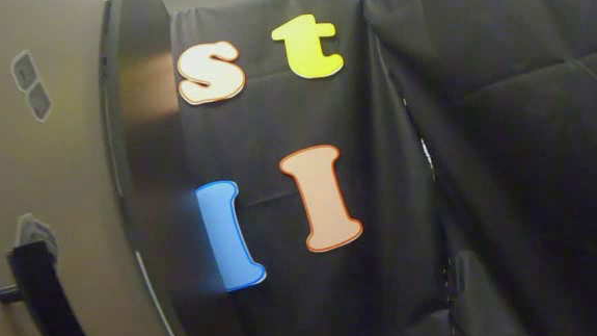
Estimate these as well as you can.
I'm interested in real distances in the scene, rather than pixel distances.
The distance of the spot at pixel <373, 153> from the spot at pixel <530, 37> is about 58 cm.
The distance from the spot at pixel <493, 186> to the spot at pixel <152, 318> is 68 cm.
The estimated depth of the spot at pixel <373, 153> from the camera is 95 cm.
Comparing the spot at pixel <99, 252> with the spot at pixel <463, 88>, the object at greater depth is the spot at pixel <463, 88>.
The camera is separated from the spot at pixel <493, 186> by 63 cm.
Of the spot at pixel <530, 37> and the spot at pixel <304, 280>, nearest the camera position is the spot at pixel <530, 37>.
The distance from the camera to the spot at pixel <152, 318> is 29 cm.
